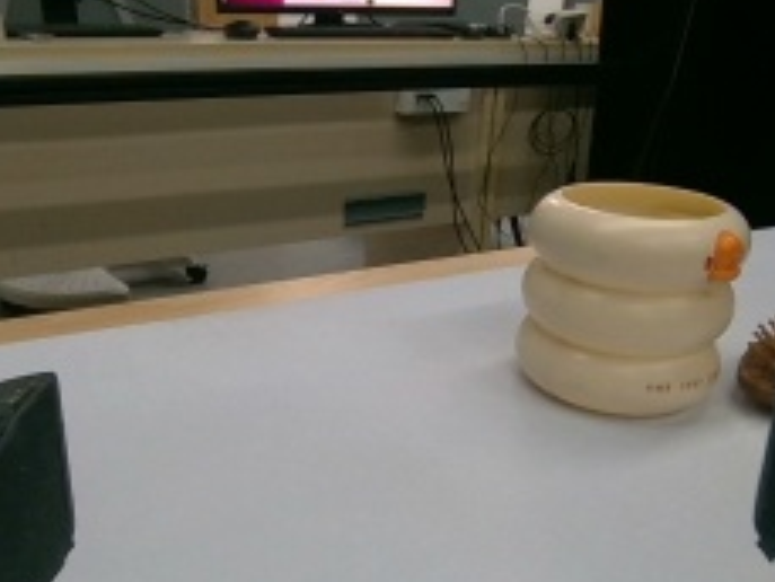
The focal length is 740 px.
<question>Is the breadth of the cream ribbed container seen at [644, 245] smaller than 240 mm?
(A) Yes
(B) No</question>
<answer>A</answer>
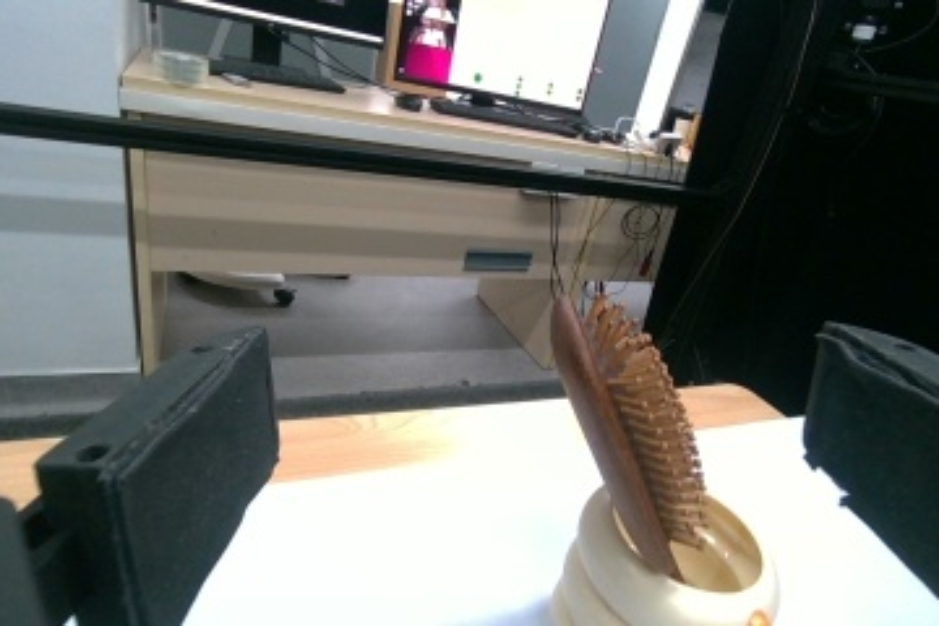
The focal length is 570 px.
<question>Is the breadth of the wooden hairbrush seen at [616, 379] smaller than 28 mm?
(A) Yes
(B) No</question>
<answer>B</answer>
